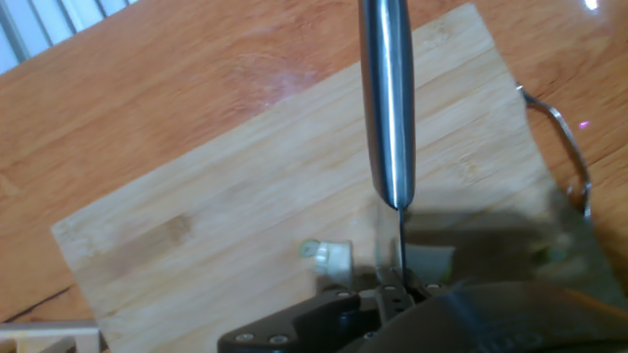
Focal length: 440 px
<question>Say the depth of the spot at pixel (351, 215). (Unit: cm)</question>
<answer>Somewhere near 30.9 centimetres.</answer>
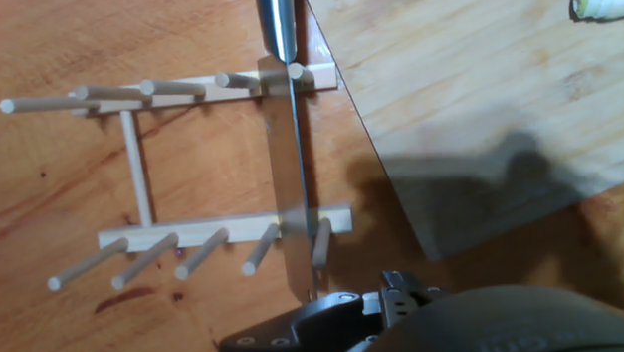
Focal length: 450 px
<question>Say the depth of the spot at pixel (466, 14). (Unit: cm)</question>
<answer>Somewhere near 32.9 centimetres.</answer>
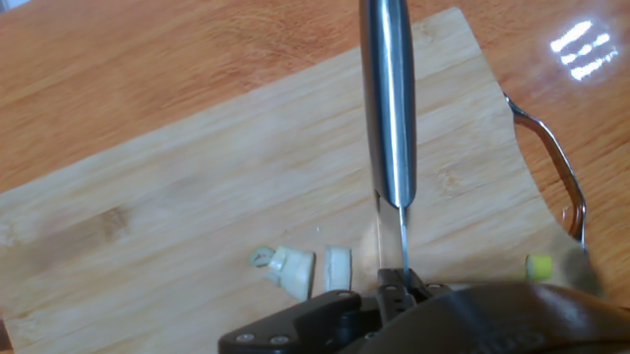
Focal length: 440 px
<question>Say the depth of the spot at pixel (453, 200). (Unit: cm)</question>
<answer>Somewhere near 27.1 centimetres.</answer>
